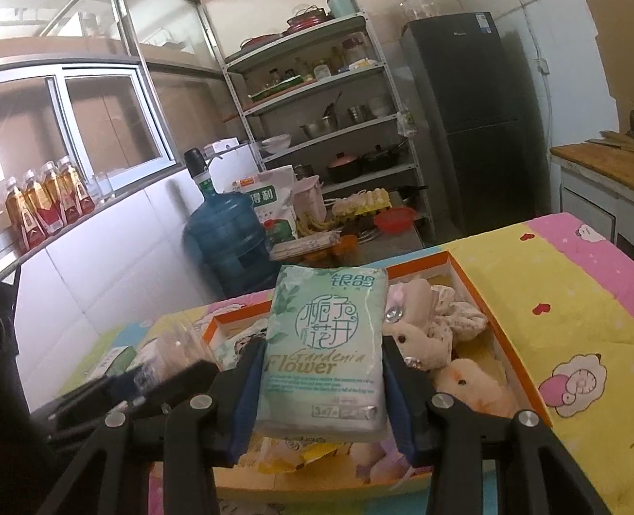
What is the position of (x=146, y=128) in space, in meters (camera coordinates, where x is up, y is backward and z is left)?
(0.583, -1.084, 0.761)

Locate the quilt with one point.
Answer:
(594, 316)

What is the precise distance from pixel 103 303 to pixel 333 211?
1101 millimetres

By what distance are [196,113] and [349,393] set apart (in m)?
1.95

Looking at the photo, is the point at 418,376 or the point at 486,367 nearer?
the point at 418,376

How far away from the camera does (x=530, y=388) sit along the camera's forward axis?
0.14 metres

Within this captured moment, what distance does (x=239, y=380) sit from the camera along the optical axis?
0.09 metres

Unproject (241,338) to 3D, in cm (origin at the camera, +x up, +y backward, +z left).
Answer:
(-8.8, -31.1, 8.2)

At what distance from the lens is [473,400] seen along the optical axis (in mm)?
142

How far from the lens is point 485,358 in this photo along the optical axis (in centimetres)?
19.8

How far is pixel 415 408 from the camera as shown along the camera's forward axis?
73 mm

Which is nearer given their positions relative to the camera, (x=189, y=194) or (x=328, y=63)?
(x=189, y=194)

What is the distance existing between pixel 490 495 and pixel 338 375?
136 mm

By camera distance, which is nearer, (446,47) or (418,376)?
(418,376)

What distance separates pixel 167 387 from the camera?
0.411 ft

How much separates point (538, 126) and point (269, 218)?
1.78m

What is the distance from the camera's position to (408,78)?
5.964 ft

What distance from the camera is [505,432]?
0.200 feet
